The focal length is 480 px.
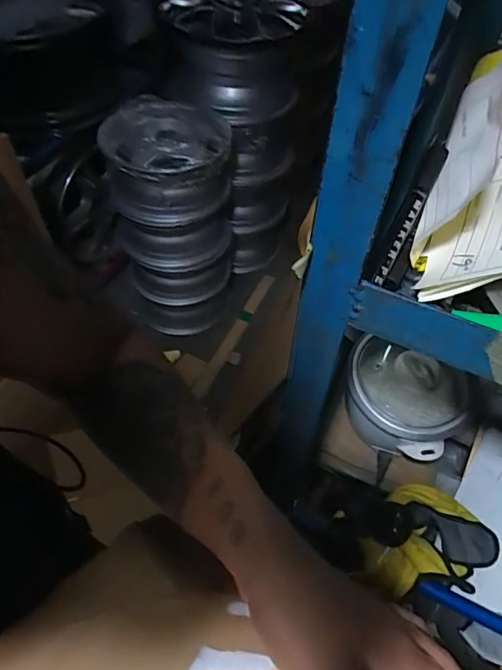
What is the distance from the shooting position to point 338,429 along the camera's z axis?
88.0 cm

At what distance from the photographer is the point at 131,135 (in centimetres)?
148.8

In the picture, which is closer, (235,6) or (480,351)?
(480,351)

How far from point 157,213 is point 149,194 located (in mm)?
65

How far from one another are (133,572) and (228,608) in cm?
6.9

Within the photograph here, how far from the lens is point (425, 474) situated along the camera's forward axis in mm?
865

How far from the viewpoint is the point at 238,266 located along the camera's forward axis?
87.10 inches

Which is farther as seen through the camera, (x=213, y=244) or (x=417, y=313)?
(x=213, y=244)

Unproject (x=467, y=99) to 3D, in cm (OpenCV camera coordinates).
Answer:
(18.7, -20.3, 40.7)

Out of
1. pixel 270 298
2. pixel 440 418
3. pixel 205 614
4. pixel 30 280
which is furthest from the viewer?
pixel 270 298

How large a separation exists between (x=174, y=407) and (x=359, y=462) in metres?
0.595

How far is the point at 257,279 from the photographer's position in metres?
2.163

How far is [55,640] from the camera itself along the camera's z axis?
296 mm

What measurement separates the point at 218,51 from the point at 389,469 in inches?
55.12

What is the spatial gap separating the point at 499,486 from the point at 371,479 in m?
0.225

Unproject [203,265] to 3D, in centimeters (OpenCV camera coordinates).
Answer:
(-16.8, -24.4, 166.9)

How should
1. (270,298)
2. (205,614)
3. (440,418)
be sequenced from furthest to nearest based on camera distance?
(270,298)
(440,418)
(205,614)

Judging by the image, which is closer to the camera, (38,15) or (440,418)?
(440,418)

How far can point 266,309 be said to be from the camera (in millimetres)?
2110

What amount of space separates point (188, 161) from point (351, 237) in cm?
118.9

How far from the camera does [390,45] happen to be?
0.230 metres

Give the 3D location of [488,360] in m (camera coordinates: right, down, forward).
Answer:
(0.174, 0.018, 0.348)

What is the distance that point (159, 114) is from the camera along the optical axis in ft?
5.219
